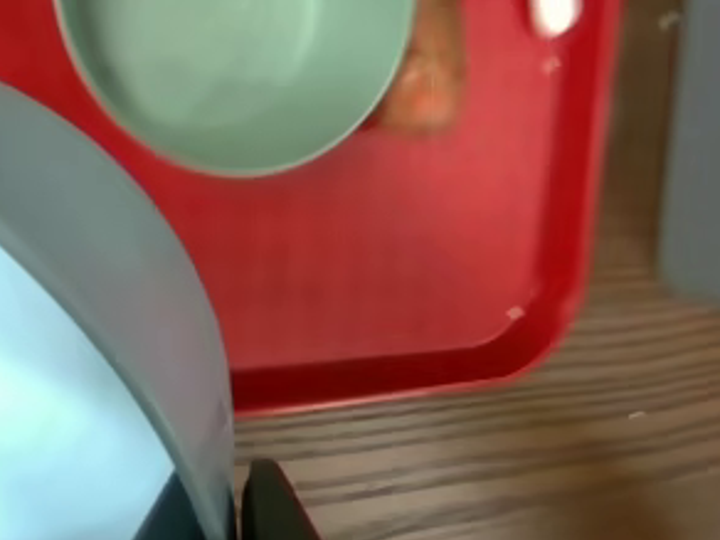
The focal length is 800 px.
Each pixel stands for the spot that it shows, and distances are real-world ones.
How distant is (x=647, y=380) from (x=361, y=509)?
17.6cm

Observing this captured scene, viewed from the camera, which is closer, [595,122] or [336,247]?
[336,247]

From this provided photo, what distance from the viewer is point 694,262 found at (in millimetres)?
418

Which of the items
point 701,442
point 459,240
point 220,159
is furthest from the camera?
point 701,442

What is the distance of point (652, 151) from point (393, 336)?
166 mm

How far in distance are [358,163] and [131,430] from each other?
8.42 inches

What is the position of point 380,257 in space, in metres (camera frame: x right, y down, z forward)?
(0.008, -0.005, 0.340)

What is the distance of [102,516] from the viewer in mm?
131

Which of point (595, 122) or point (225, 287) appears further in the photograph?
point (595, 122)

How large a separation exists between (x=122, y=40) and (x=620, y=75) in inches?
9.48

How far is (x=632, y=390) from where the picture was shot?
443 millimetres

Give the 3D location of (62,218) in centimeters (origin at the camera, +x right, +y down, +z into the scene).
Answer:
(-3.0, -0.5, 7.7)

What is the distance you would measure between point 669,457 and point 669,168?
16.0 centimetres

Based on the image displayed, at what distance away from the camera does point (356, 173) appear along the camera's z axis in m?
0.325

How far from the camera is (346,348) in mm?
341

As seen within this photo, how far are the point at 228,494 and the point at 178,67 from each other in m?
0.214

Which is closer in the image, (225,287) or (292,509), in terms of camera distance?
(292,509)

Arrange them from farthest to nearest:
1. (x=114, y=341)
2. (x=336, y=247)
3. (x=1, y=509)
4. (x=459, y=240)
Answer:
(x=459, y=240)
(x=336, y=247)
(x=1, y=509)
(x=114, y=341)

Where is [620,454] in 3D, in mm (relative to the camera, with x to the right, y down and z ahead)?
(133, 96, 449)

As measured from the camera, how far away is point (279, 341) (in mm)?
323

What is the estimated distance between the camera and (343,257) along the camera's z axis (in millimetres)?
331

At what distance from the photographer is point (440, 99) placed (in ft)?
0.964

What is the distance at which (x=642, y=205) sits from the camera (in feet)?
1.374
